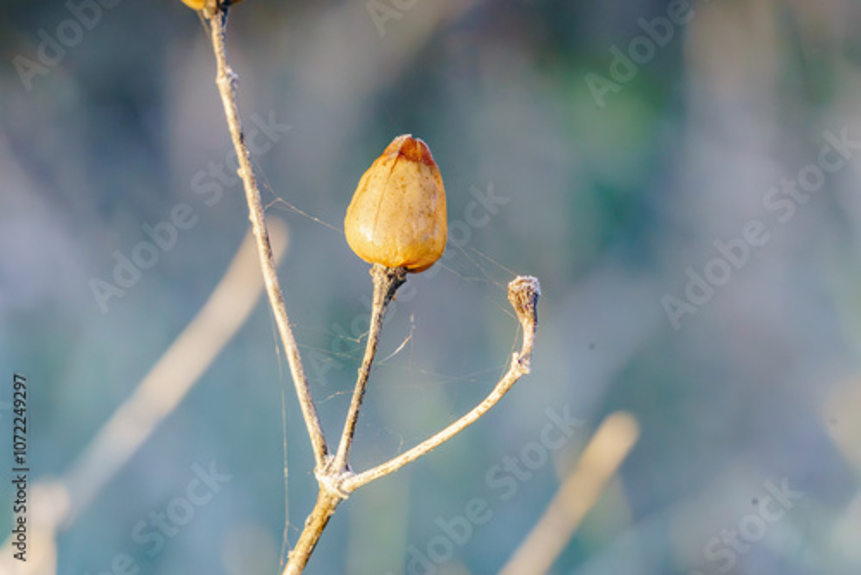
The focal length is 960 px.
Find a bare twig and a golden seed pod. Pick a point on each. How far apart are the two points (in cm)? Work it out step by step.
Bare twig: pixel (262, 240), depth ≈ 10.4 cm
Golden seed pod: pixel (400, 209), depth ≈ 10.5 cm
Difference in the image plane ≈ 1.5 cm
Depth difference = 10.5 - 10.4 = 0.1 cm
Straight-line distance = sqrt(difference in the image plane^2 + depth difference^2) = sqrt(1.5^2 + 0.1^2) = 1.5 cm
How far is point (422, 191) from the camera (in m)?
0.107
